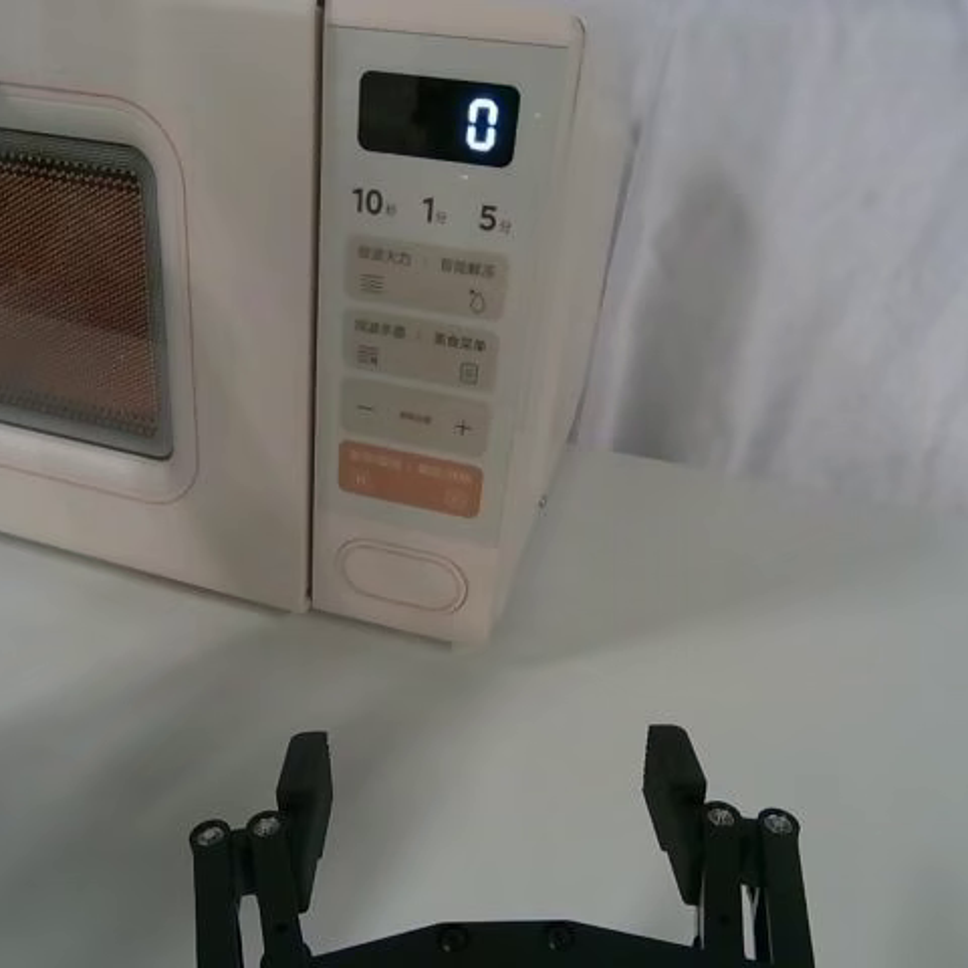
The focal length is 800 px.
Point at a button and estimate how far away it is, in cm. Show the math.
Position in the image: (418, 579)
Opposite edges: (338, 561), (466, 591)
Span in the image = √((466 − 338)² + (591 − 561)²) = 131 px
Physical span ≈ 5.6 cm
Depth = focal length × physical span ÷ span in the image = 800 × 5.6 ÷ 131 = 34.2 cm
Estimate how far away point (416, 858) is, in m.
0.268
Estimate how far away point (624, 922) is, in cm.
25.6
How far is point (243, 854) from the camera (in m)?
0.148
